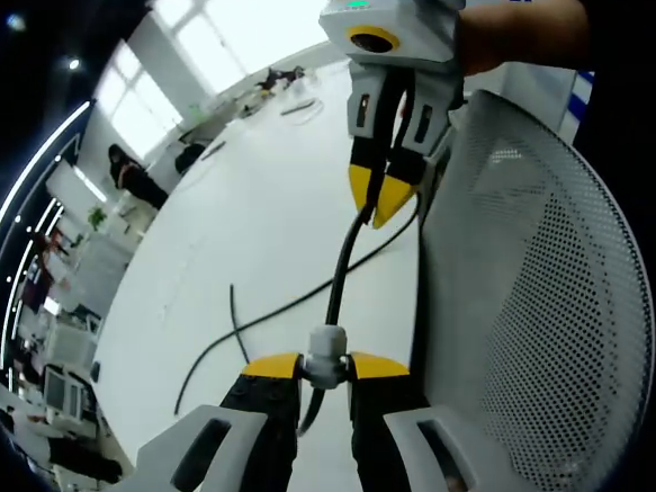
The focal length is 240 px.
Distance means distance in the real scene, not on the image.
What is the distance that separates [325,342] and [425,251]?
27.3 cm

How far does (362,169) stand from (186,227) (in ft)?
2.42

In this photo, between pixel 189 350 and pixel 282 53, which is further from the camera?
pixel 282 53

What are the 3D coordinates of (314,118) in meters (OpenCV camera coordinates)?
(-0.048, -0.465, 0.786)

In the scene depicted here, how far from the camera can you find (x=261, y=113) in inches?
46.57

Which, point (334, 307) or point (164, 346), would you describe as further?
point (164, 346)

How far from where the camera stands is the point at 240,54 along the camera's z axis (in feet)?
5.42

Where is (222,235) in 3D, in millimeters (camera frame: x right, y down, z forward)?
(-271, -26, 572)

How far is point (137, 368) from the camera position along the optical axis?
42.8cm

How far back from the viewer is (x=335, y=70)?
1216 millimetres

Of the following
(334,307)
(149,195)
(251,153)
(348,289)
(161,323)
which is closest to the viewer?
(334,307)

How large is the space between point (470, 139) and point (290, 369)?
242 millimetres

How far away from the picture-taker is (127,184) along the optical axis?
6.373 ft

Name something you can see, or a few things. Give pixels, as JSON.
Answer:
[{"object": "small grey cable gland", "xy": [328, 352]}]

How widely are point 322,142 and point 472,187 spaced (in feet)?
1.72

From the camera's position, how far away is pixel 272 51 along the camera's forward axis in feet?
5.37

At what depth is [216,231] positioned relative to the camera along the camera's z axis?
0.60 metres

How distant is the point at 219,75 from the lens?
6.016 ft
